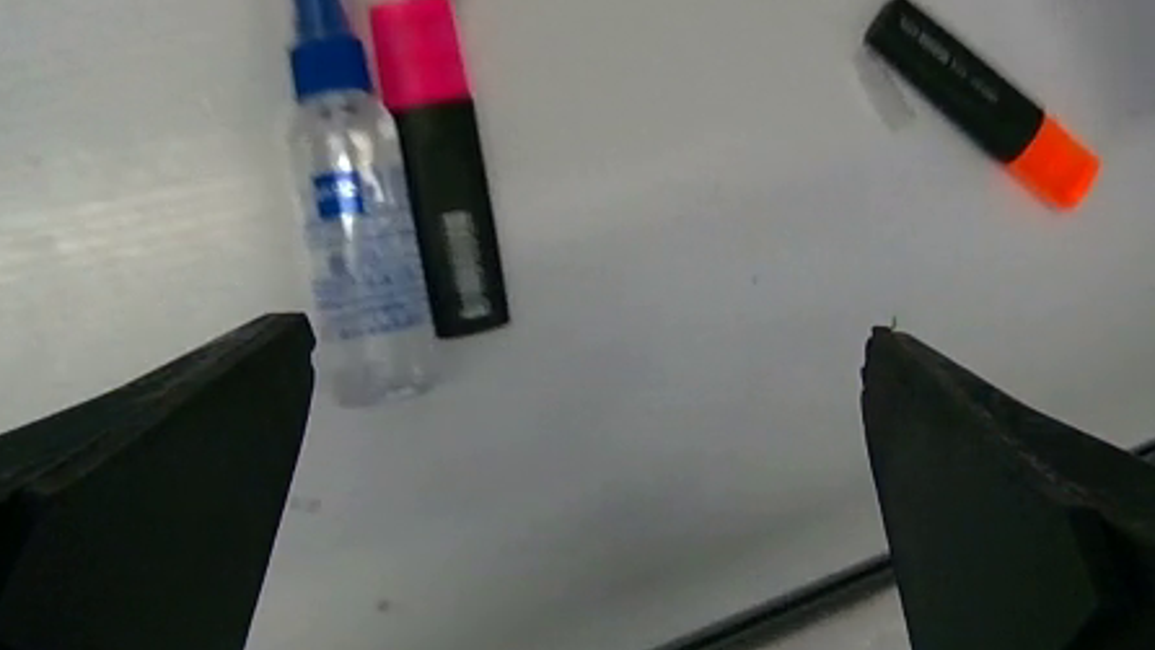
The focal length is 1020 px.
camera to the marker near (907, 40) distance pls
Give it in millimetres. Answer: 366 mm, roughly.
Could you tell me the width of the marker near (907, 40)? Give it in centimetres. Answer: It's about 2.4 cm across.
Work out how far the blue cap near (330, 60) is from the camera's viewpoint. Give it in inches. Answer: Roughly 11.5 in from the viewpoint.
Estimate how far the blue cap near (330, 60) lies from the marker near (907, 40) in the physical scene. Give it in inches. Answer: That's roughly 7.9 in.
